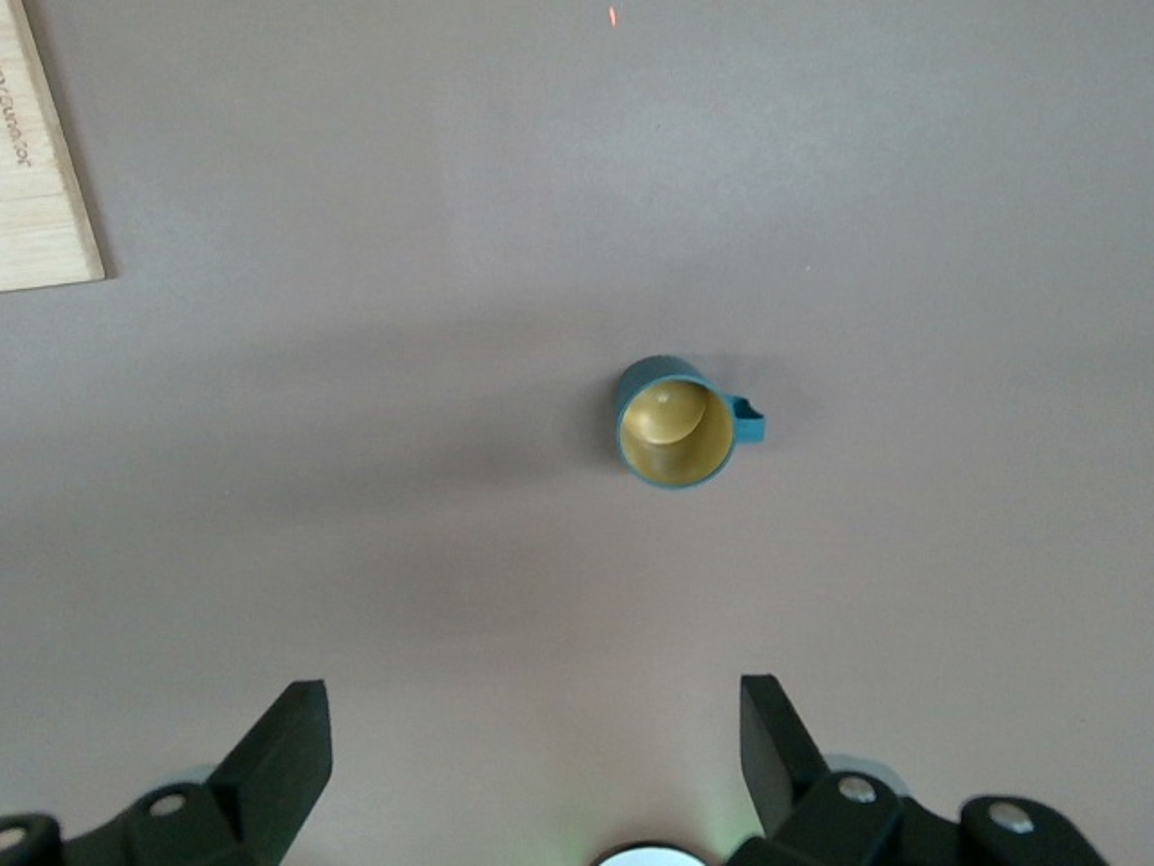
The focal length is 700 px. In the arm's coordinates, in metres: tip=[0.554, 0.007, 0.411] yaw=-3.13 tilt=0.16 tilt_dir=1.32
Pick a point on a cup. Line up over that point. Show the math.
Cup: pixel (682, 428)
Going straight down, the gripper lands at: (583, 373)
Error right in the image ≈ 0.079 m
Error up in the image ≈ -0.044 m
Image right, in the arm's axes = (cos(yaw), sin(yaw)) = (cos(-3.13), sin(-3.13)) = (-1.000, -0.012)
Image up, in the arm's axes = (-sin(yaw), cos(yaw)) = (0.012, -1.000)
Move = error right × image right + error up × image up = 0.079 × (-1.000, -0.012) + (-0.044) × (0.012, -1.000) = (-0.080, 0.043) m
New position = tip + move = (0.554, 0.007) + (-0.080, 0.043) = (0.474, 0.050) m
Length of the move = √((-0.080)² + 0.043²) = 0.091 m
Lined up already (within 0.02 m)? 0.091 ≥ 0.02, so no
